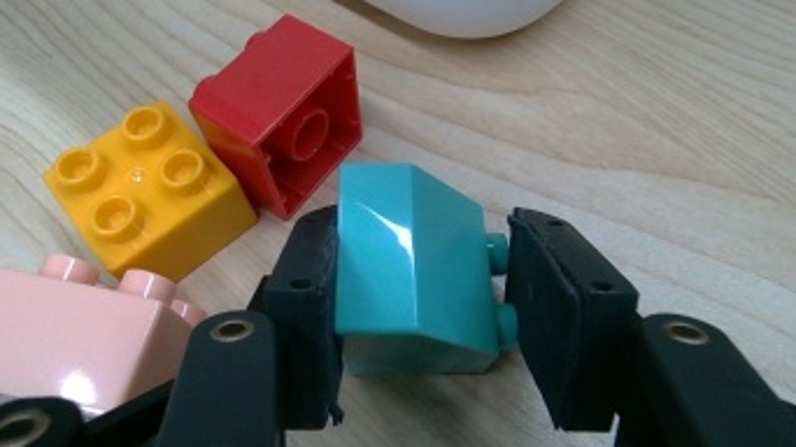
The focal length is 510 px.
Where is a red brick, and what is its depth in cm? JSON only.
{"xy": [280, 110], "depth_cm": 10.0}
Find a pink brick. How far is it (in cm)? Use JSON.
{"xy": [70, 331], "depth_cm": 8.1}
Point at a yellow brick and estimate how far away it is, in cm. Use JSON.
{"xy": [147, 192], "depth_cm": 10.7}
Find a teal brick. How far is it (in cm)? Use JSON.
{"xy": [415, 275], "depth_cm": 7.8}
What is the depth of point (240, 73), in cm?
10.5
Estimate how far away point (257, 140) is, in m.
0.097
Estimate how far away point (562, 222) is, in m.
0.090
